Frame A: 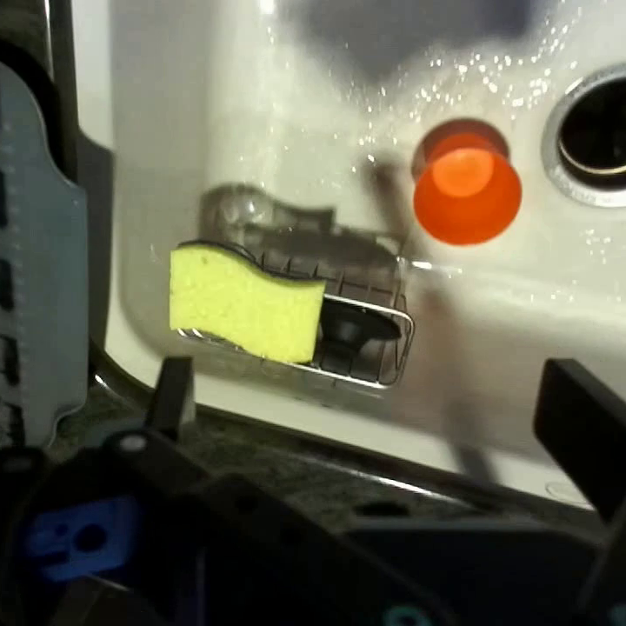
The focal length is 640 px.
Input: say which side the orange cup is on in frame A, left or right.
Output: right
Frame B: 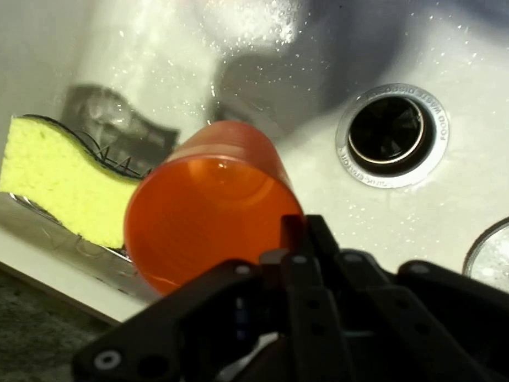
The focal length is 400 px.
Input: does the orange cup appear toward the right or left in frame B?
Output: left
